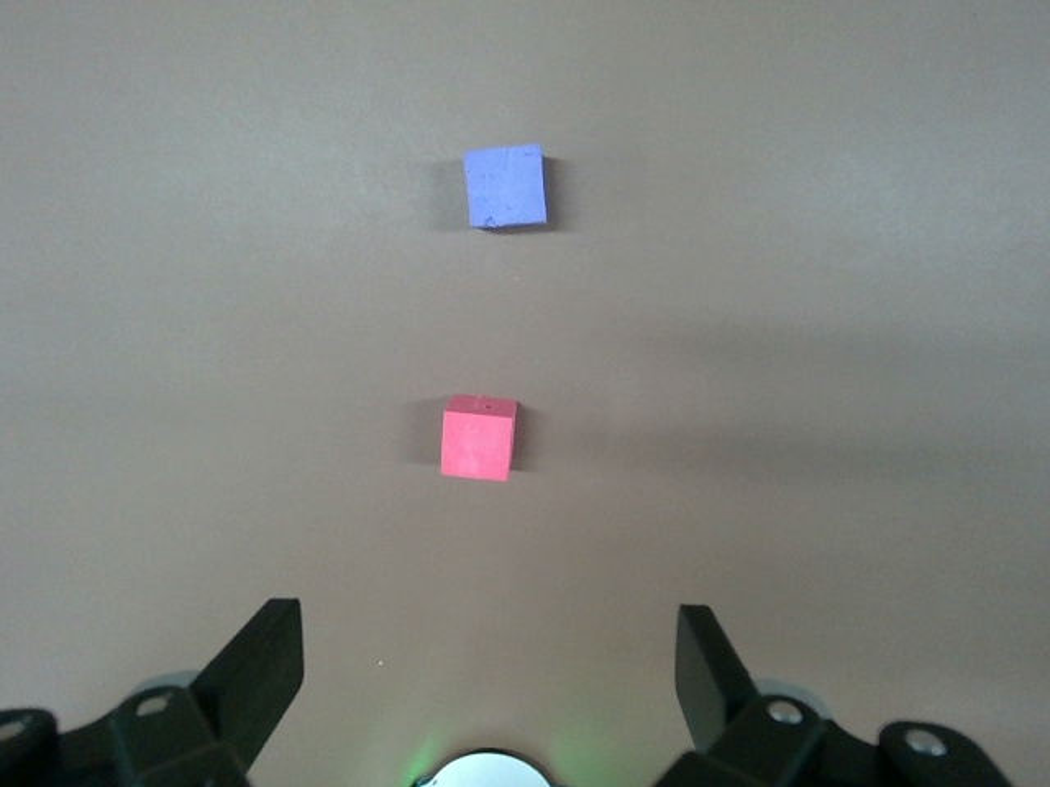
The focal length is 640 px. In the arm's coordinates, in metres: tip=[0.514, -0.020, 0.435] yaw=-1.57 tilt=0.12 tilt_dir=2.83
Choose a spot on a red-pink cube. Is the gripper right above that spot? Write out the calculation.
Red-pink cube: pixel (479, 422)
Going straight down, the gripper lands at: (535, 373)
Offset right in the image ≈ -0.047 m
Offset up in the image ≈ -0.033 m
Image right, in the arm's axes = (cos(yaw), sin(yaw)) = (cos(-1.57), sin(-1.57)) = (0.001, -1.000)
Image up, in the arm's axes = (-sin(yaw), cos(yaw)) = (1.000, 0.001)
Move = offset right · image right + offset up · image up = -0.047 · (0.001, -1.000) + (-0.033) · (1.000, 0.001) = (-0.033, 0.047) m
New position = tip + move = (0.514, -0.020) + (-0.033, 0.047) = (0.481, 0.027) m
Length of the move = √((-0.033)² + 0.047²) = 0.057 m
Lined up (within 0.02 m)? 0.057 ≥ 0.02, so no
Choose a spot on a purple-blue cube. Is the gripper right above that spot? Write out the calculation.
Purple-blue cube: pixel (504, 176)
Going straight down, the gripper lands at: (535, 373)
Offset right in the image ≈ -0.019 m
Offset up in the image ≈ 0.169 m
Image right, in the arm's axes = (cos(yaw), sin(yaw)) = (cos(-1.57), sin(-1.57)) = (0.001, -1.000)
Image up, in the arm's axes = (-sin(yaw), cos(yaw)) = (1.000, 0.001)
Move = offset right · image right + offset up · image up = -0.019 · (0.001, -1.000) + 0.169 · (1.000, 0.001) = (0.169, 0.019) m
New position = tip + move = (0.514, -0.020) + (0.169, 0.019) = (0.683, -0.001) m
Length of the move = √(0.169² + 0.019²) = 0.170 m
Lined up (within 0.02 m)? 0.170 ≥ 0.02, so no
